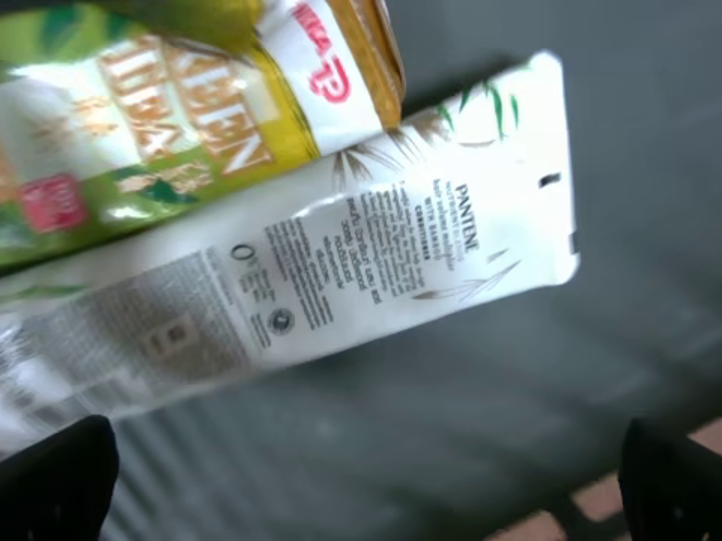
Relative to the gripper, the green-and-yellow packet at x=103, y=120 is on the left.
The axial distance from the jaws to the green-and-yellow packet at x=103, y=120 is 49 mm.
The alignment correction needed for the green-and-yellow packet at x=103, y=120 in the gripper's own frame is 60 mm left and 54 mm up.
